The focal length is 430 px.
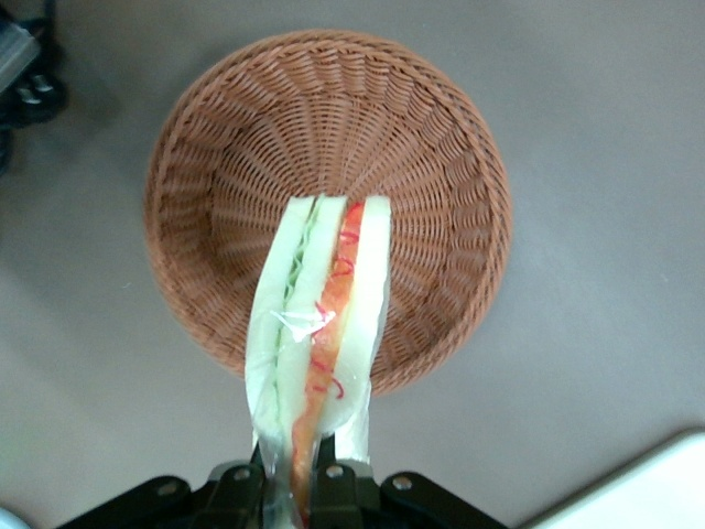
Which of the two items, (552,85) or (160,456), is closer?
(552,85)

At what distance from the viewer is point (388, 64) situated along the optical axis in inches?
12.13

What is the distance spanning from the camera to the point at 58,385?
457mm

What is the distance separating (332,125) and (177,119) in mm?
120

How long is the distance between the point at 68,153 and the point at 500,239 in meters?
0.395

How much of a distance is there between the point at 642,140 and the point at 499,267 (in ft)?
0.556

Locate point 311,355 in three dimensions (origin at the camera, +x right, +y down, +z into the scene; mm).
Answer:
(-14, 28, 140)

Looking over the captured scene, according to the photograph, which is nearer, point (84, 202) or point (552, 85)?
point (552, 85)

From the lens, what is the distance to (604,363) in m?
0.404

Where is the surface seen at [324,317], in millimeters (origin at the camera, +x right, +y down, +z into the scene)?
(-11, 16, 146)

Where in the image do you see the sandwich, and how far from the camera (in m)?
[321, 320], 0.145 m

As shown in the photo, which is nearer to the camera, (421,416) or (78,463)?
(421,416)

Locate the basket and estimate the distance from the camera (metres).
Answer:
[221,144], 0.363 metres

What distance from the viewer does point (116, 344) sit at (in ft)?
1.444

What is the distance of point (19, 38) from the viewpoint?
302 millimetres

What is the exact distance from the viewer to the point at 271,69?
321 millimetres

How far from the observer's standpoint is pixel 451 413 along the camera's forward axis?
1.407 feet

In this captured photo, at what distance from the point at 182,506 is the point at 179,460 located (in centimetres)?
42.6

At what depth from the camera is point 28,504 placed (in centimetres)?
49.8
